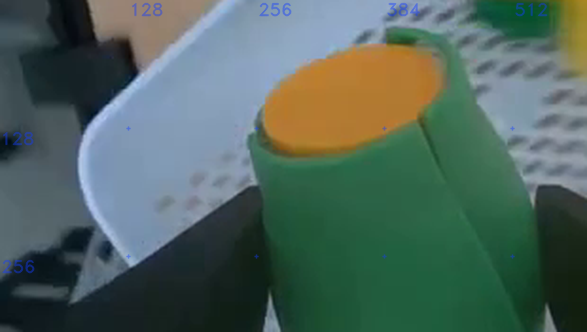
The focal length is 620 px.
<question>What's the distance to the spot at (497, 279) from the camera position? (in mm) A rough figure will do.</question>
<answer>84 mm</answer>
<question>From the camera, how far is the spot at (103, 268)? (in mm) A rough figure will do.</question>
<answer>302 mm</answer>
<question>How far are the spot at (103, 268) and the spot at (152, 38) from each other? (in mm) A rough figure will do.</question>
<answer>114 mm</answer>
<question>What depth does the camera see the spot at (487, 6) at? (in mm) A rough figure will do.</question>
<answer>183 mm</answer>
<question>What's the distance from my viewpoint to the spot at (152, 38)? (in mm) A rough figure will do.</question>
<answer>254 mm</answer>
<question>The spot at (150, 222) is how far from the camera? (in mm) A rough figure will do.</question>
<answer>186 mm</answer>
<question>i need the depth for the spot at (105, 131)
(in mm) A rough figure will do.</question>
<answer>170 mm</answer>
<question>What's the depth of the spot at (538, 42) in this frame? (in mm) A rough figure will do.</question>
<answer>192 mm</answer>
